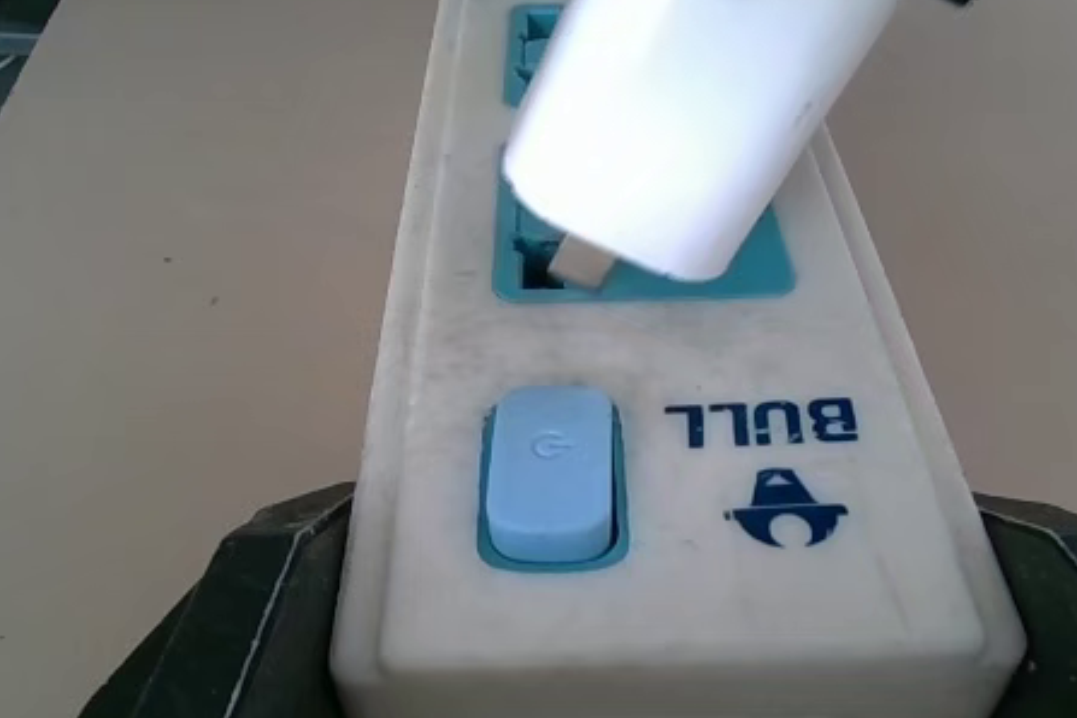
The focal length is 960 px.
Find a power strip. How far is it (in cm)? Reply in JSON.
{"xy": [654, 581], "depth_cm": 7.8}
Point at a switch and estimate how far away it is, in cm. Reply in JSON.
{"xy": [548, 497], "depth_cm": 7.9}
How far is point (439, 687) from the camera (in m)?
0.073
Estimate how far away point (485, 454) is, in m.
0.085
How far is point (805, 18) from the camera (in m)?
0.077
